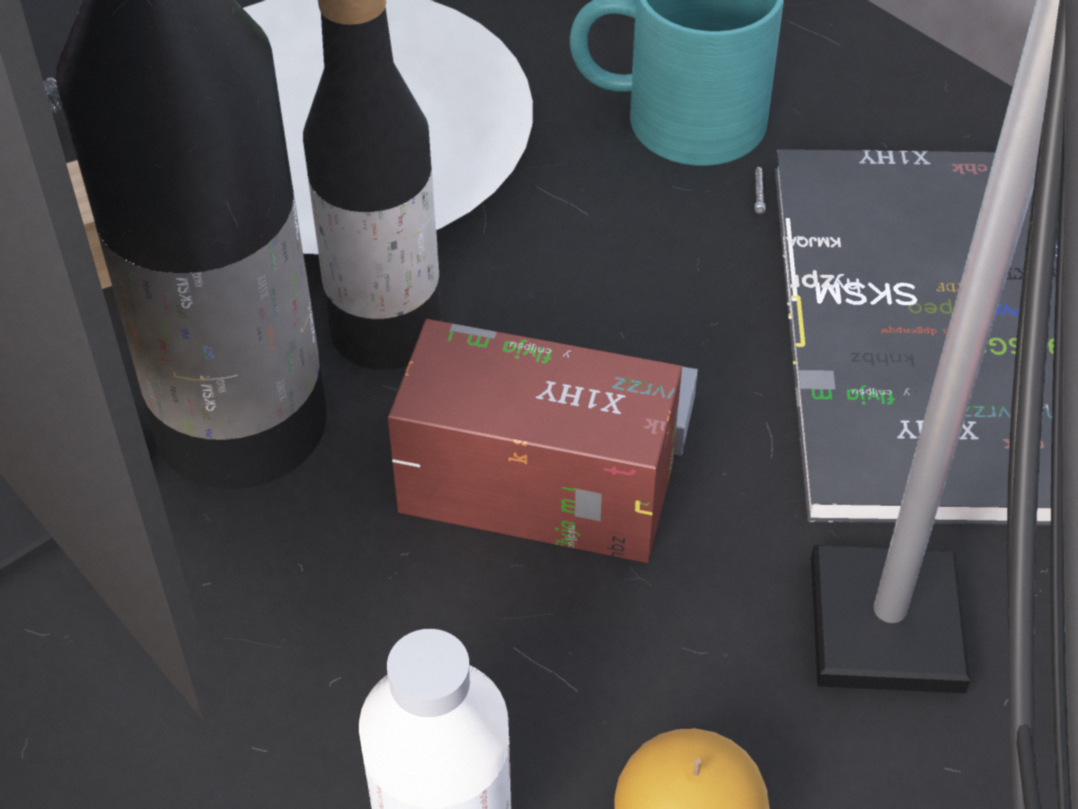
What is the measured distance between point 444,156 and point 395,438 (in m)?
0.258

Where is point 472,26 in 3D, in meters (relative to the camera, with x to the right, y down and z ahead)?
(-0.040, -0.228, 1.059)

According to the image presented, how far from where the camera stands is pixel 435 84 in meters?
1.053

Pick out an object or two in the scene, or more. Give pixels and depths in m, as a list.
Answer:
- mug (692, 73): 0.966 m
- bolt (759, 191): 0.996 m

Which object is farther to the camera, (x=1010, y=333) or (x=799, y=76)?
(x=799, y=76)

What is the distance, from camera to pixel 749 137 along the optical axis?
1014 millimetres

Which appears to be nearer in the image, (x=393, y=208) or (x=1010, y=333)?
(x=393, y=208)

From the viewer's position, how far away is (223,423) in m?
0.830

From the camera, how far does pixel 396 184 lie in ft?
2.697

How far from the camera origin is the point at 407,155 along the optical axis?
816 millimetres

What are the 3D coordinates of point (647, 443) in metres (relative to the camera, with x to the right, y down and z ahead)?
(0.049, 0.018, 0.792)

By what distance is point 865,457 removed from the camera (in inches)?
33.99

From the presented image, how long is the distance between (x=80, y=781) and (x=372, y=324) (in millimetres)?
266

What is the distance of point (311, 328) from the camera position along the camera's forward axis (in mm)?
840

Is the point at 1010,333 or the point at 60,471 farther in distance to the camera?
the point at 1010,333

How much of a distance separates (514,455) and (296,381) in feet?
0.380

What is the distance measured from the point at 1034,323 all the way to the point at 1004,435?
33.0 cm

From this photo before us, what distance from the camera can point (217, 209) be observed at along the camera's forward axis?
0.728m
